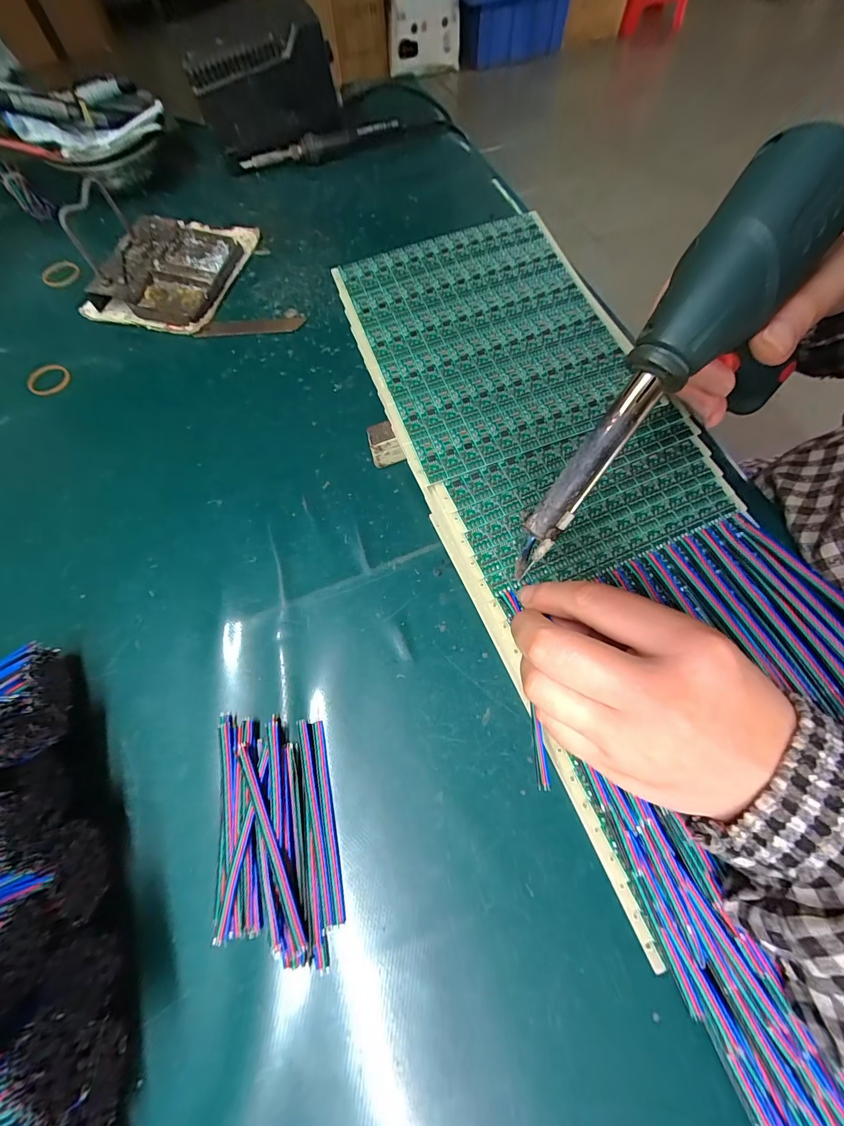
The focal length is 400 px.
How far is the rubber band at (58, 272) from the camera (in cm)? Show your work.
Edge pixels: (41, 274), (80, 274)
Real span ~ 3.9 cm
Span in the image = 80 - 41 = 39 px
Distance = focal length * real span / span in the image = 400 * 3.9 / 39 = 40.0 cm
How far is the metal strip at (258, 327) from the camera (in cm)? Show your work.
Edge pixels: (198, 333), (306, 321)
Real span ~ 9.8 cm
Span in the image = sqrt((306 - 198)**2 + (333 - 321)**2) = 109 px
Distance = focal length * real span / span in the image = 400 * 9.8 / 109 = 36.0 cm
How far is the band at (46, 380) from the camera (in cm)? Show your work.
Edge pixels: (26, 380), (71, 380)
Real span ~ 3.8 cm
Span in the image = 71 - 26 = 45 px
Distance = focal length * real span / span in the image = 400 * 3.8 / 45 = 33.8 cm
